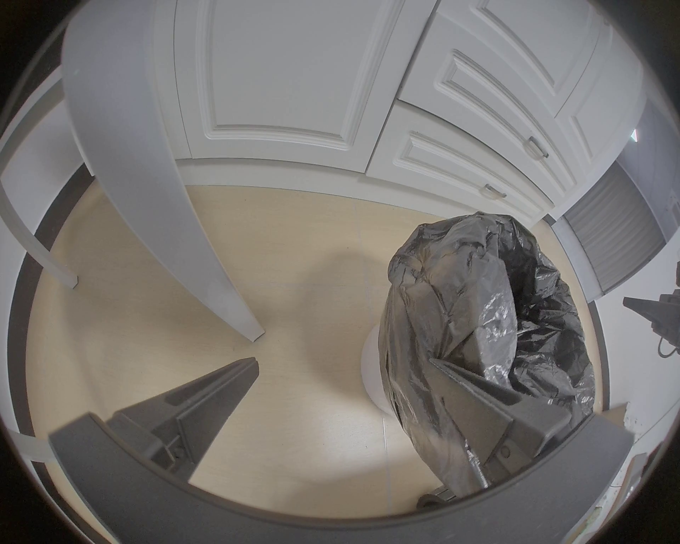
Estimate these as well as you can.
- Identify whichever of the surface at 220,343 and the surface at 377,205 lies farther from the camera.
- the surface at 377,205
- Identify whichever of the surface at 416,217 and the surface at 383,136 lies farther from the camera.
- the surface at 416,217
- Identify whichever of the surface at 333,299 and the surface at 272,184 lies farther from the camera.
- the surface at 272,184
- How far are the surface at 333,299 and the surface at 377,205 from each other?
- roughly 12.0 in
